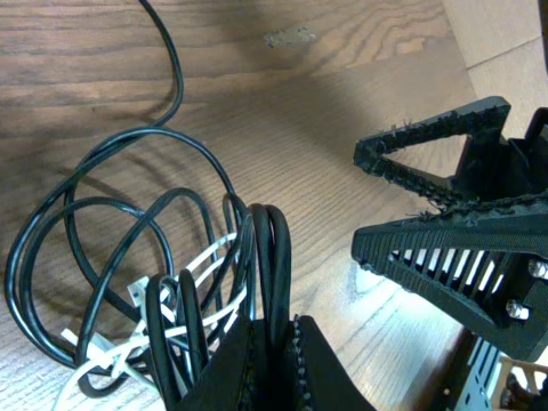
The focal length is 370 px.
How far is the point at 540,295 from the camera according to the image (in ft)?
0.42

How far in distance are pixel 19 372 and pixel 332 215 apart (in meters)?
0.28

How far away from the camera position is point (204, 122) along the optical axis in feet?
0.95

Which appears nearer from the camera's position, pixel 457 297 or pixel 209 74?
pixel 457 297

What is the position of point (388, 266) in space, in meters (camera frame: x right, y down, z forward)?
(0.047, 0.025, 0.150)

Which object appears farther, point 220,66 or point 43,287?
point 220,66

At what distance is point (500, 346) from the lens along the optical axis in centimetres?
14.1

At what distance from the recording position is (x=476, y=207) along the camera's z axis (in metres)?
0.13

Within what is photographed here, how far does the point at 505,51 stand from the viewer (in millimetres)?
680

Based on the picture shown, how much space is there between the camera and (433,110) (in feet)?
1.94

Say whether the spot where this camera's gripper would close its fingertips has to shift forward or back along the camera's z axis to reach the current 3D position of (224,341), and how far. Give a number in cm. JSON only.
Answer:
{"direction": "back", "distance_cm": 1.8}

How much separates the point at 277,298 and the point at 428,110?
57.3 centimetres

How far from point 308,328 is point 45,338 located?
165 millimetres

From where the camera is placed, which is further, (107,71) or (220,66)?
(220,66)

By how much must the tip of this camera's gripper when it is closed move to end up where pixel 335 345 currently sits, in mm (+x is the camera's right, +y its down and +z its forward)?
(57, 95, 245)

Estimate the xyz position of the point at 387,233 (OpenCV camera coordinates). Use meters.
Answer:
(0.044, 0.011, 0.144)

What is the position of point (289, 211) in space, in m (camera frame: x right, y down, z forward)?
(0.014, 0.006, 0.334)

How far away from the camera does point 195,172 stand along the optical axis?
27.6cm

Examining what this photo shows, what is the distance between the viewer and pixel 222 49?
31.7 cm

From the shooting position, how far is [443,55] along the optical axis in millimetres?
668

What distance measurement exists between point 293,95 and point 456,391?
0.38 meters

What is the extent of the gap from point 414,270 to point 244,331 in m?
0.09

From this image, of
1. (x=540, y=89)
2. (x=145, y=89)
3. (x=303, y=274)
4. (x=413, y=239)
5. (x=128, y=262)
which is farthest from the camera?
(x=540, y=89)

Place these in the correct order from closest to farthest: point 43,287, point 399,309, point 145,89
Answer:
point 43,287
point 145,89
point 399,309

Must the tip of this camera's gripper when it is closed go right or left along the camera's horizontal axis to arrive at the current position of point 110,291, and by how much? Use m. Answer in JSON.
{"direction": "left", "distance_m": 0.094}

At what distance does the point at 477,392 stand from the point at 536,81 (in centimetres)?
55.4

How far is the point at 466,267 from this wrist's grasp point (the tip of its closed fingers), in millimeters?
91
